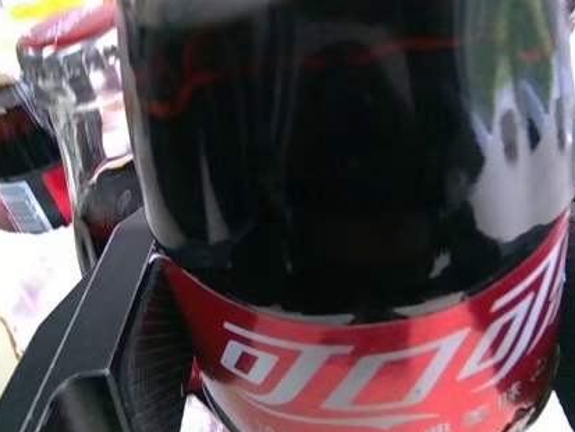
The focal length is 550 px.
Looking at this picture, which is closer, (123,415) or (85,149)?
(123,415)

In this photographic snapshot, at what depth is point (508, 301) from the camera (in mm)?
59

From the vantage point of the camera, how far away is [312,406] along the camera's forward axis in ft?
0.21

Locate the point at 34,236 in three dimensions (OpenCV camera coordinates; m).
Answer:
(-0.101, 0.008, 0.217)

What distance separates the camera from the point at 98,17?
0.427 ft

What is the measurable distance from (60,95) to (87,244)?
1.68 inches

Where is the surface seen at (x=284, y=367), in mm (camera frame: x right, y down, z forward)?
(0, 17, 62)

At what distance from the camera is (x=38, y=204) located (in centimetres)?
21.4

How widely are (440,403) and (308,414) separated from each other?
15 mm

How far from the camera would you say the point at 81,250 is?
15.2 cm

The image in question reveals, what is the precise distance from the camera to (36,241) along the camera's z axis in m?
0.21

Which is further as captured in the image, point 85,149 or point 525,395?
point 85,149

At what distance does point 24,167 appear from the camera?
20.9 centimetres

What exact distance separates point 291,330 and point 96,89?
0.10 m

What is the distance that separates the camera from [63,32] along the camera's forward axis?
0.12 meters

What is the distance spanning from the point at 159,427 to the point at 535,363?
0.151 ft

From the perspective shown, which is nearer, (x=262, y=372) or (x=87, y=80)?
(x=262, y=372)

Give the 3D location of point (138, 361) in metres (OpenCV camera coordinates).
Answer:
(-0.017, 0.016, 0.062)

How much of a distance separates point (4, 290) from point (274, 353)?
0.17 m

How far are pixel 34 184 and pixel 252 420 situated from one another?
17.4 cm

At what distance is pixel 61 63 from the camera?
0.12m
